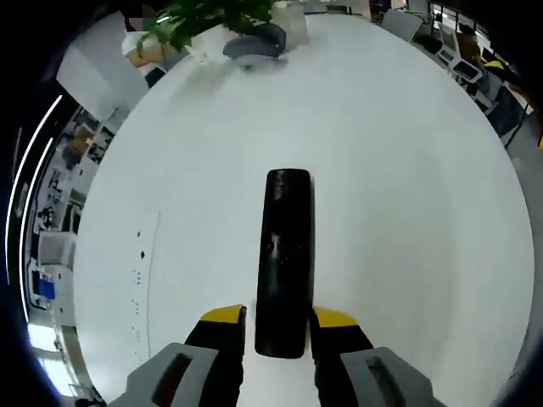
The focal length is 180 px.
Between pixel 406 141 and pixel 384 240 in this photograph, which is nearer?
pixel 384 240

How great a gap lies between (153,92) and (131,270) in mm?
726

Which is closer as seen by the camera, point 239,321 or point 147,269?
point 239,321

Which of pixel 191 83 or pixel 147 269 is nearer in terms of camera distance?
pixel 147 269

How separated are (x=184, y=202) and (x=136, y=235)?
0.11 meters

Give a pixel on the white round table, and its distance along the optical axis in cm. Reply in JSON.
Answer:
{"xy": [407, 186], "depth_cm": 14.0}

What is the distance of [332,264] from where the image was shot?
13.7cm

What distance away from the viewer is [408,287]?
0.11 m

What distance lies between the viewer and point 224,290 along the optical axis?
15.1 cm

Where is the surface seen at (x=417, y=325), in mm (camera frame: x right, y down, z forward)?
(117, 93, 99)

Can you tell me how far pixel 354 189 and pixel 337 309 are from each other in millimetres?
104

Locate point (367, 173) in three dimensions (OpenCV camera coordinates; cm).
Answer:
(8.4, -4.1, 15.4)

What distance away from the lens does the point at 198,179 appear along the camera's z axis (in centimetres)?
20.3

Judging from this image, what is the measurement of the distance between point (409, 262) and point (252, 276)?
137mm

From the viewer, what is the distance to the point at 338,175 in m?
0.16

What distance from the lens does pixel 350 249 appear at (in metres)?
0.14

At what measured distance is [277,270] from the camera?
0.13 metres

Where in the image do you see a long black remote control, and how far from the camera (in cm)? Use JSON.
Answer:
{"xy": [286, 259], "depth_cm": 13.1}

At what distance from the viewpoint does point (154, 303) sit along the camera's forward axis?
0.539 feet
